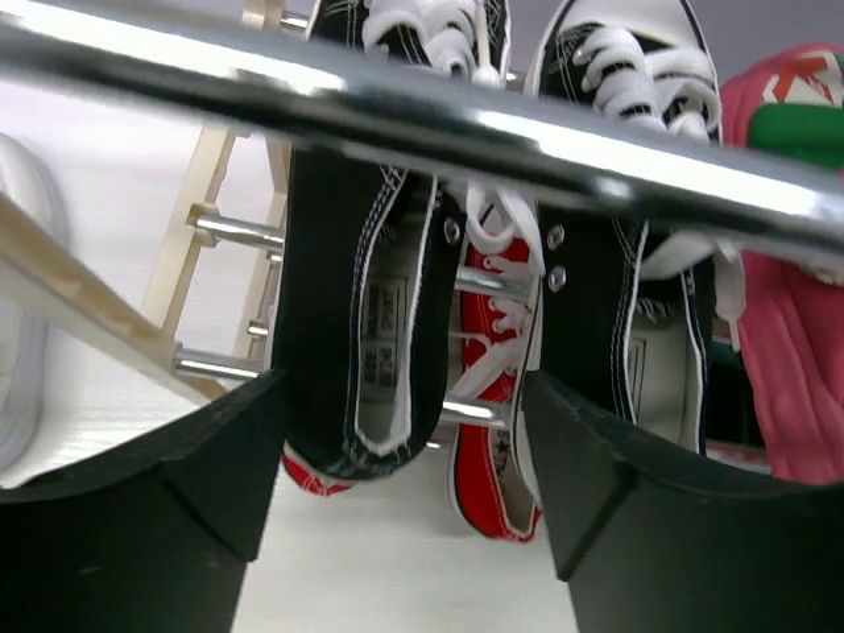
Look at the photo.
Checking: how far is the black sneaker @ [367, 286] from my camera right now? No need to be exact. 142 mm.
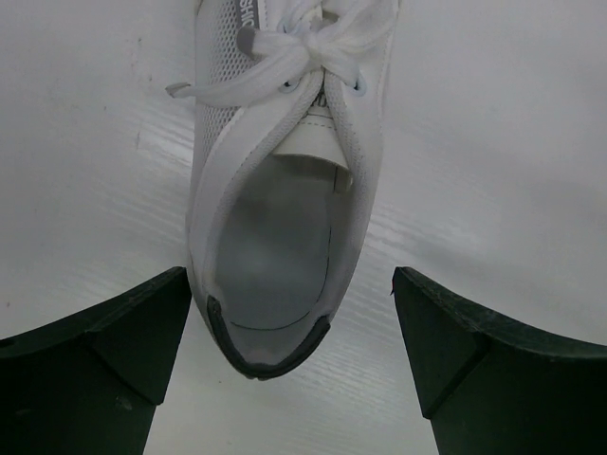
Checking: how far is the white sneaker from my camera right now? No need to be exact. 187 mm.
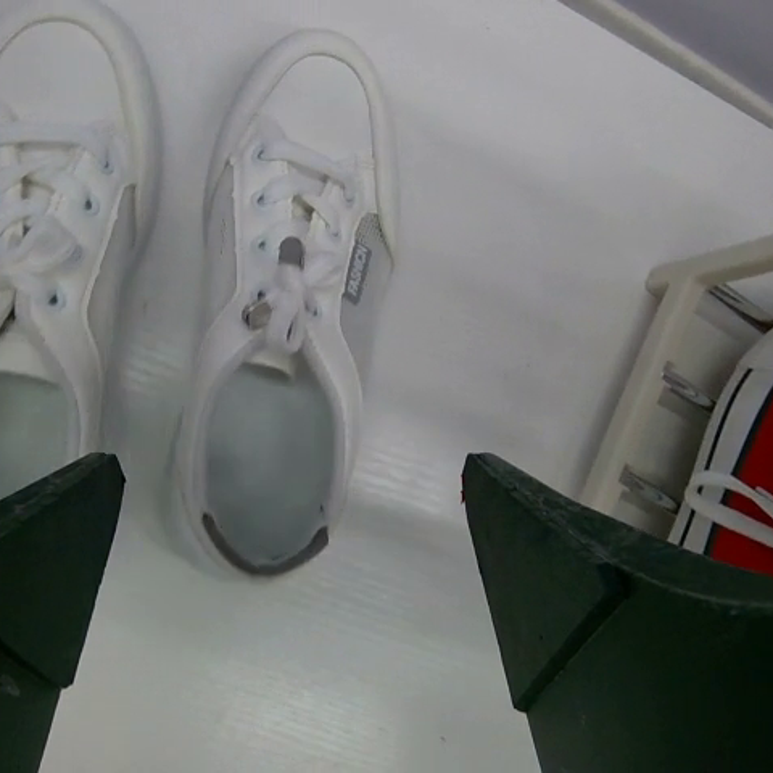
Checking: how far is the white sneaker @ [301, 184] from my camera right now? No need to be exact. 245 mm.
